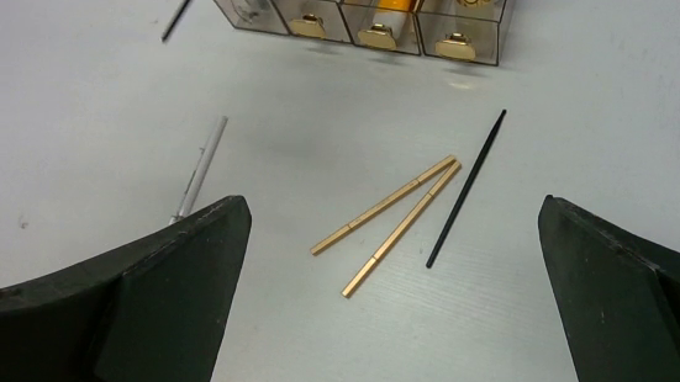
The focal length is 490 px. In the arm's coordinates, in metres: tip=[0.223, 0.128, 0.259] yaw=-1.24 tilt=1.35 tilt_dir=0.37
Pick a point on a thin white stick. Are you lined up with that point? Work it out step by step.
Thin white stick: at (200, 168)
Going straight down, the gripper lands at: (454, 321)
Error right in the image ~ -0.245 m
Error up in the image ~ 0.152 m
Image right, in the arm's axes = (cos(yaw), sin(yaw)) = (cos(-1.24), sin(-1.24)) = (0.325, -0.946)
Image up, in the arm's axes = (-sin(yaw), cos(yaw)) = (0.946, 0.325)
Move = error right * image right + error up * image up = -0.245 * (0.325, -0.946) + 0.152 * (0.946, 0.325) = (0.064, 0.281) m
Target = tip + move = (0.223, 0.128) + (0.064, 0.281) = (0.287, 0.409) m
Distance to move = sqrt(0.064**2 + 0.281**2) = 0.288 m
Lined up (within 0.02 m)? 0.288 >= 0.02, so no
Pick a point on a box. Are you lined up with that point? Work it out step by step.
Box: at (237, 3)
Going straight down, the gripper lands at: (454, 321)
Error right in the image ~ -0.211 m
Error up in the image ~ 0.326 m
Image right, in the arm's axes = (cos(yaw), sin(yaw)) = (cos(-1.24), sin(-1.24)) = (0.325, -0.946)
Image up, in the arm's axes = (-sin(yaw), cos(yaw)) = (0.946, 0.325)
Move = error right * image right + error up * image up = -0.211 * (0.325, -0.946) + 0.326 * (0.946, 0.325) = (0.240, 0.306) m
Target = tip + move = (0.223, 0.128) + (0.240, 0.306) = (0.463, 0.434) m
Distance to move = sqrt(0.240**2 + 0.306**2) = 0.389 m
Lined up (within 0.02 m)? 0.389 >= 0.02, so no
